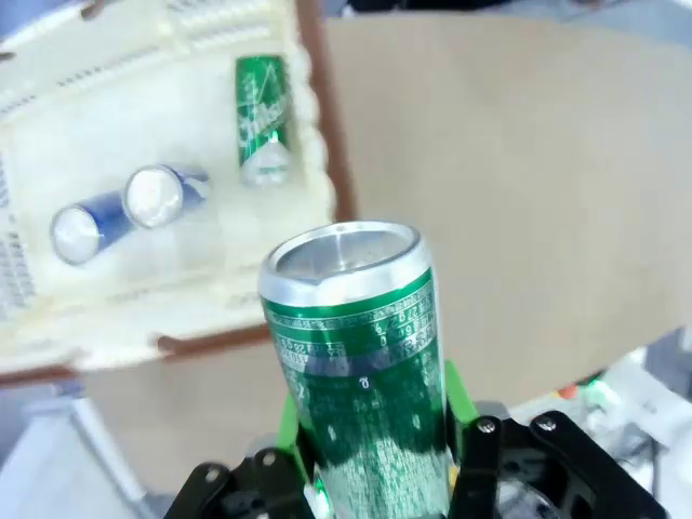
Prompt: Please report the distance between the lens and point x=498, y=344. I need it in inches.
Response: 21.3

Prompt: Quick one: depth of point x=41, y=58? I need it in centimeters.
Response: 21.1

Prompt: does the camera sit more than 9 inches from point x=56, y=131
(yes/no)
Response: Yes

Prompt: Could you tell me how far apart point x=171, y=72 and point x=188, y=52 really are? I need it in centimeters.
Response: 2.9

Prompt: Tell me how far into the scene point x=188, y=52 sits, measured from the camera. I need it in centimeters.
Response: 35.2

